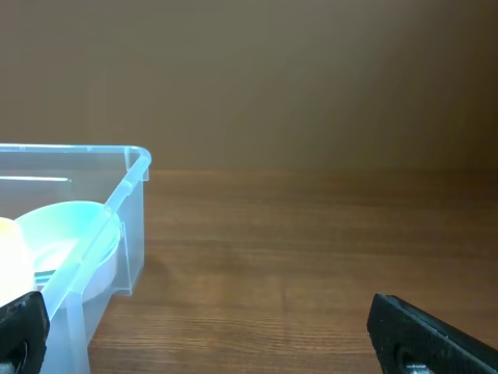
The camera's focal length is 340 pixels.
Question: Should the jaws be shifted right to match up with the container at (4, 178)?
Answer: no

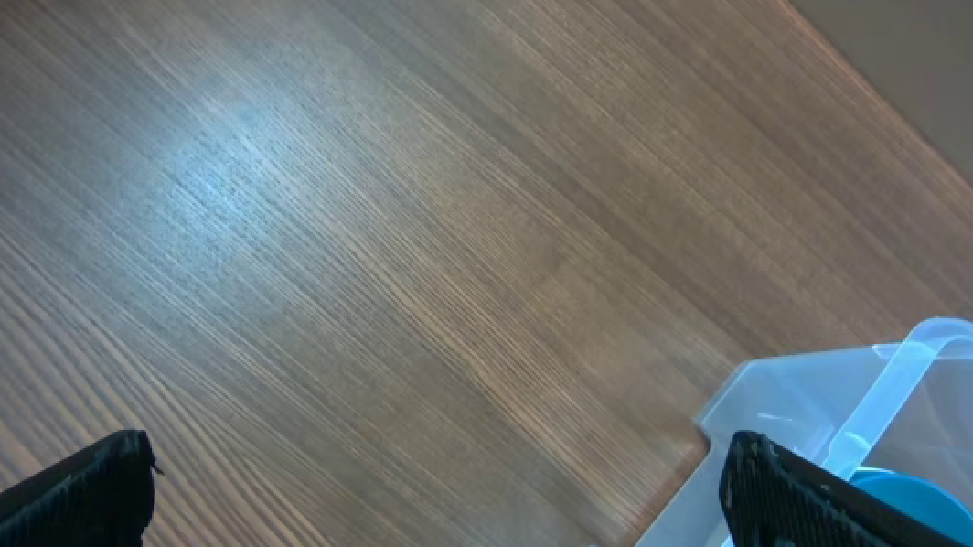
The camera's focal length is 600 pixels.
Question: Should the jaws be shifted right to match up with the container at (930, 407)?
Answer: yes

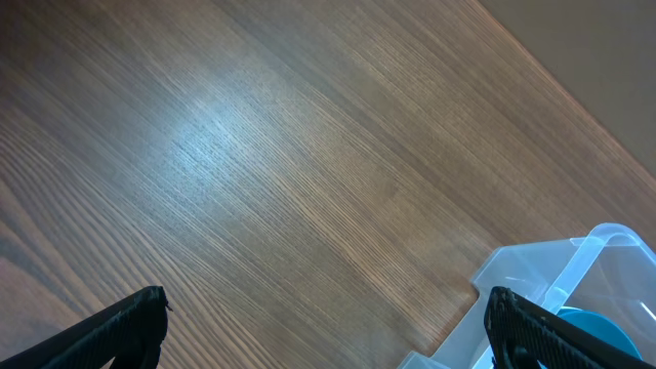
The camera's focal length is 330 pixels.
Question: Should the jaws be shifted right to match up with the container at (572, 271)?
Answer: yes

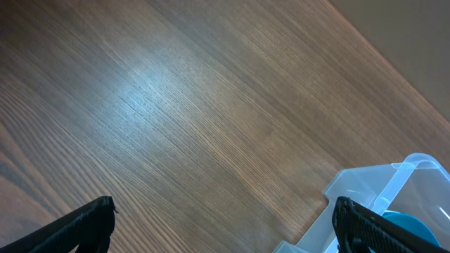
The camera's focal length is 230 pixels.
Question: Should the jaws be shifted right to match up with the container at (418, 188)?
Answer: yes

